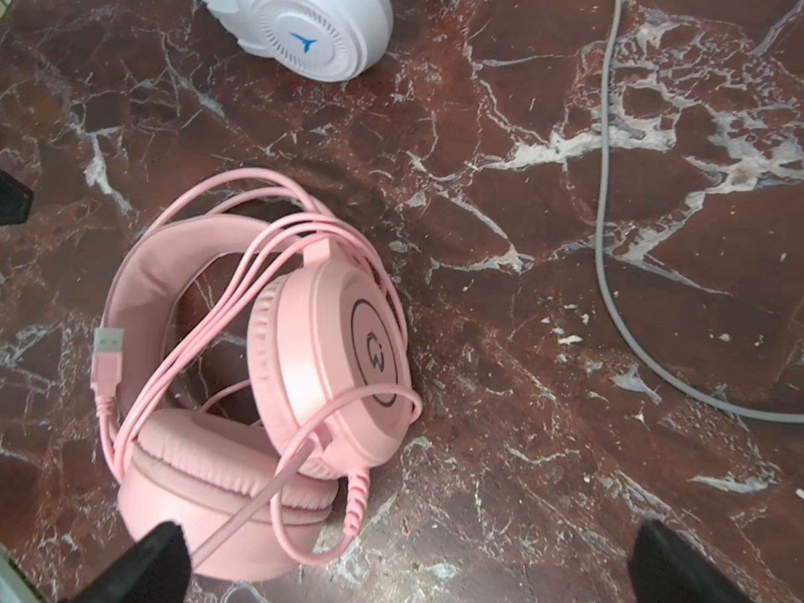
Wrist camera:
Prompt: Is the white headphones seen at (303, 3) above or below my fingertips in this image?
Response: above

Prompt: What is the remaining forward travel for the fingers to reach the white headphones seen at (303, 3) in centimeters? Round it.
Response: 24 cm

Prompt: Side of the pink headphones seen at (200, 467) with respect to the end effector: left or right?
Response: left

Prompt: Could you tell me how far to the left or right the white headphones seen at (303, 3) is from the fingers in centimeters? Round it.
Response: left: 5 cm

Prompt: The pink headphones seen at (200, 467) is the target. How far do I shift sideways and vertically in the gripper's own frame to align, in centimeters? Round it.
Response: left: 9 cm, down: 7 cm

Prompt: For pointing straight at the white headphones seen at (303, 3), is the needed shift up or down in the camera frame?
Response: up

